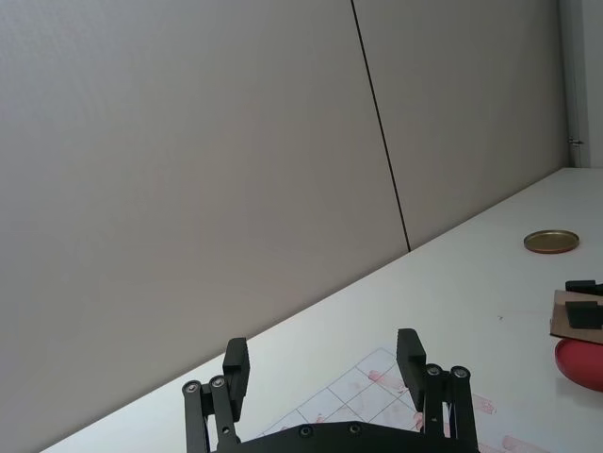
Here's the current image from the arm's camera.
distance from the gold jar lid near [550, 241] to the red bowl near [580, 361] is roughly 0.251 metres
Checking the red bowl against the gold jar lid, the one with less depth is the red bowl.
